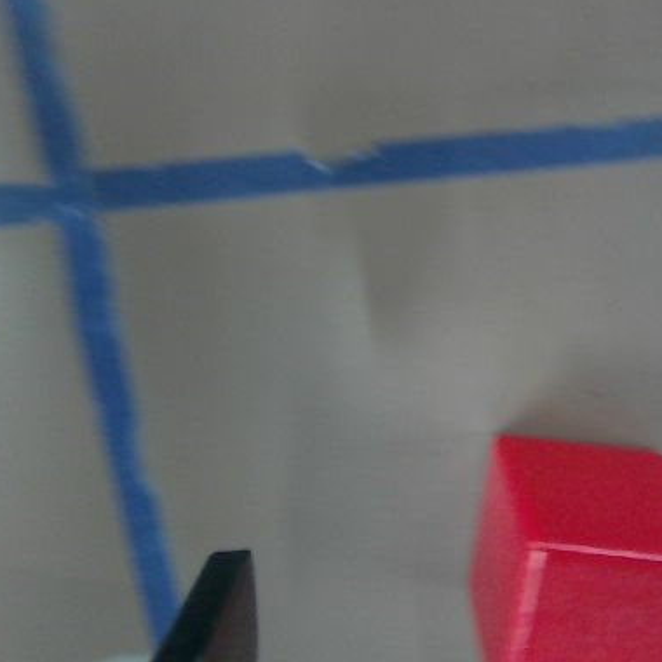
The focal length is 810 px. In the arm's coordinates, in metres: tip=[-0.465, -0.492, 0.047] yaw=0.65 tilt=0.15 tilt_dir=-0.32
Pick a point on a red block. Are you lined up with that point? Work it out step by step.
Red block: at (607, 584)
Where the gripper would land: (462, 444)
Gap right in the image ~ 0.026 m
Gap up in the image ~ -0.014 m
Image right, in the arm's axes = (cos(yaw), sin(yaw)) = (cos(0.65), sin(0.65)) = (0.796, 0.605)
Image up, in the arm's axes = (-sin(yaw), cos(yaw)) = (-0.605, 0.796)
Move = gap right * image right + gap up * image up = 0.026 * (0.796, 0.605) + (-0.014) * (-0.605, 0.796) = (0.029, 0.005) m
Goal = tip + move = (-0.465, -0.492) + (0.029, 0.005) = (-0.436, -0.487) m
Distance to move = sqrt(0.029**2 + 0.005**2) = 0.029 m
Lined up (within 0.02 m)? 0.029 >= 0.02, so no
